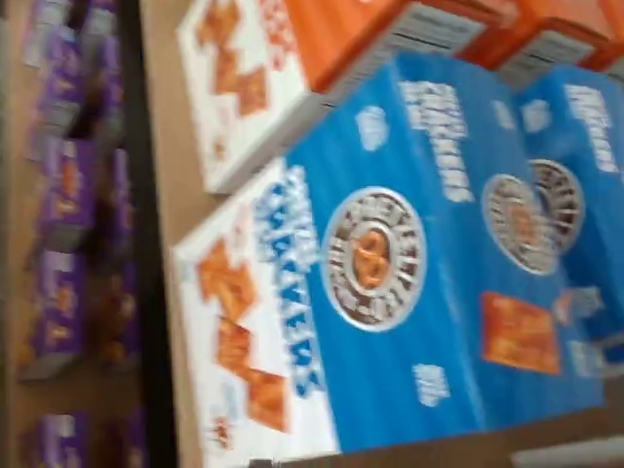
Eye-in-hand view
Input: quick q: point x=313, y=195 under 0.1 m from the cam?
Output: No.
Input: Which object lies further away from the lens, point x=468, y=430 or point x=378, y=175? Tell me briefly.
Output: Point x=378, y=175 sits farther back.
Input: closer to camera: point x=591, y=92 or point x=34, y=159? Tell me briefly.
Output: That's point x=591, y=92.
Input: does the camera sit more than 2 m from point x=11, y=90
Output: No.
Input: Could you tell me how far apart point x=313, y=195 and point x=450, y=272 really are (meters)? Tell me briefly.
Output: Roughly 0.085 m.
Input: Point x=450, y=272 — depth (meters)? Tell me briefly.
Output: It's 0.202 m away.
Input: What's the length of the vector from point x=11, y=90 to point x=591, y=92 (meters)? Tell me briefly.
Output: 1.098 m or so.
